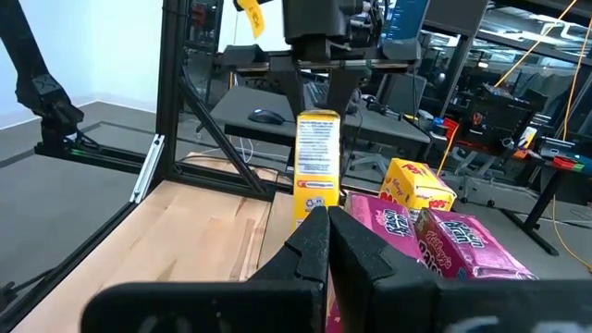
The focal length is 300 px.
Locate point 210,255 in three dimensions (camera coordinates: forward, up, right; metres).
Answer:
(0.509, -0.151, -0.157)

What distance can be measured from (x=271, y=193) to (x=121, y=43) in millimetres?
3321

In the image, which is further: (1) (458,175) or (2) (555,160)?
(1) (458,175)

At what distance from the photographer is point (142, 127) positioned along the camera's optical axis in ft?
10.410

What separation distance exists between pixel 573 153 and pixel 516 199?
3.685 feet

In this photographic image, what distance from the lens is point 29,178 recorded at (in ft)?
6.744

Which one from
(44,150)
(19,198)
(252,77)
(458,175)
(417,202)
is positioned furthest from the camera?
(458,175)

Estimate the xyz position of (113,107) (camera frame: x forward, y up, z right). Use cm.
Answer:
(349.7, 69.8, -222.8)

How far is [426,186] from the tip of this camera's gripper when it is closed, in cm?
19.1

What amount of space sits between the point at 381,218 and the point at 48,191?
2497 millimetres

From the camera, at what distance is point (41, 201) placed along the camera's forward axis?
6.121ft

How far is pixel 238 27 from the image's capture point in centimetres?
285.6

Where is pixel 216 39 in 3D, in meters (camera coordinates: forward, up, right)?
(3.041, 1.303, -0.874)

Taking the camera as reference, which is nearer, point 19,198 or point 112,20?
point 19,198

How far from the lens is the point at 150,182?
0.650 m

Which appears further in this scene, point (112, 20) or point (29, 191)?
point (112, 20)

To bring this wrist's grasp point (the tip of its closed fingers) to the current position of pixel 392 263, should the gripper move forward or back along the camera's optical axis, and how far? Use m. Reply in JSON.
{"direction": "back", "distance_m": 0.045}

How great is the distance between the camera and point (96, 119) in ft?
10.121

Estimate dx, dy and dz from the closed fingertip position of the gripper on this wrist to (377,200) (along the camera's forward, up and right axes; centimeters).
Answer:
(11.3, -0.6, 4.5)

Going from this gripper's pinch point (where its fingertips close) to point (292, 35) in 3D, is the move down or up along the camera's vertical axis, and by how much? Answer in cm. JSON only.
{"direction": "up", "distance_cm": 12.4}

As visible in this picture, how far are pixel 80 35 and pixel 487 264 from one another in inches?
151.60

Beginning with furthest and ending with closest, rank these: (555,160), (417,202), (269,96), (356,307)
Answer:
1. (555,160)
2. (269,96)
3. (417,202)
4. (356,307)

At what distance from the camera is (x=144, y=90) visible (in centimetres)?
334.2

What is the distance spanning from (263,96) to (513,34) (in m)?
3.447

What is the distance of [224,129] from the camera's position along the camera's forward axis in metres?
1.024

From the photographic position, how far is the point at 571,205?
12.394 ft

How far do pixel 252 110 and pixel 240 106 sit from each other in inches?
2.36
